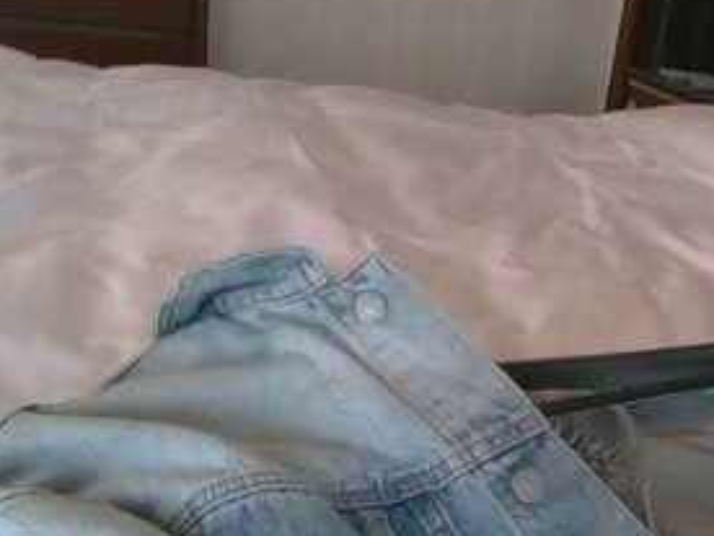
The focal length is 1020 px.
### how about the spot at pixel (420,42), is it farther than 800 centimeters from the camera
No

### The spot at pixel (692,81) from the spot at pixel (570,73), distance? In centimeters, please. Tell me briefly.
Estimated: 140.8 centimeters.

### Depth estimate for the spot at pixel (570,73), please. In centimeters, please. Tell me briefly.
396.6 centimeters from the camera.

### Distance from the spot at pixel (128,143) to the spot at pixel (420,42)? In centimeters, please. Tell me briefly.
Roughly 273.6 centimeters.

